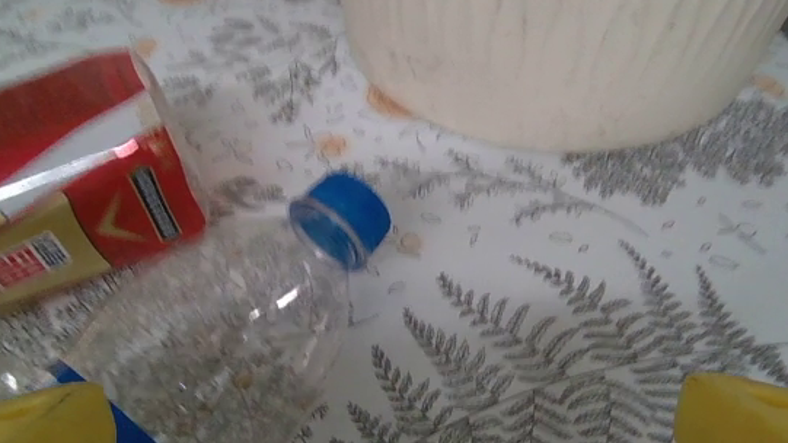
Would translating the gripper in the image's +x direction increase its horizontal distance from the blue-capped bottle located at (x=238, y=335)? Answer: yes
Along the horizontal axis of the image, is the red box located at (x=48, y=168) left or right of the blue-capped bottle located at (x=238, y=335)? Answer: left
